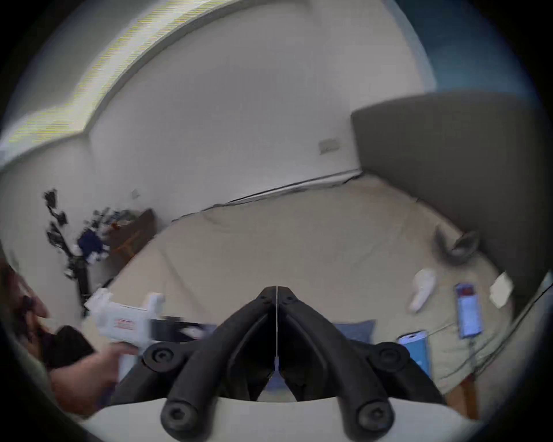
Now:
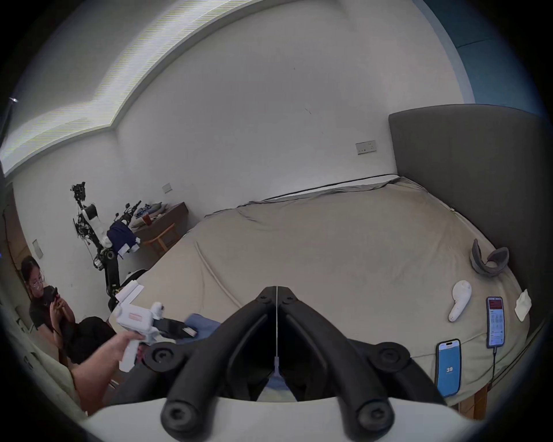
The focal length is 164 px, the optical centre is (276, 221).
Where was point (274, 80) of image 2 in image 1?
[238, 82]
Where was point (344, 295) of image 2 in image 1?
[301, 289]
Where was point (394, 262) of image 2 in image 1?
[353, 254]
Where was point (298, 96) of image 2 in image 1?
[261, 98]
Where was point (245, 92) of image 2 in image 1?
[210, 94]
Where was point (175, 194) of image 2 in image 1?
[142, 200]
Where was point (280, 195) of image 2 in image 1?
[244, 196]
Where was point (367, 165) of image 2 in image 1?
[330, 163]
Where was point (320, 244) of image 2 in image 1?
[279, 240]
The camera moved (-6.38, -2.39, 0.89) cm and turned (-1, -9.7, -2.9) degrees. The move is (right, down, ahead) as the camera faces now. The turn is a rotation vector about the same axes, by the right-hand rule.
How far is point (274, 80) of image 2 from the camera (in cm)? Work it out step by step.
Match in image 1: (238, 82)
Lens distortion: too large to triangulate
Depth by eye ≈ 100.1 cm
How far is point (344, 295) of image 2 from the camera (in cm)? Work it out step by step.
Match in image 1: (301, 289)
Lens distortion: too large to triangulate
Depth by eye ≈ 43.3 cm
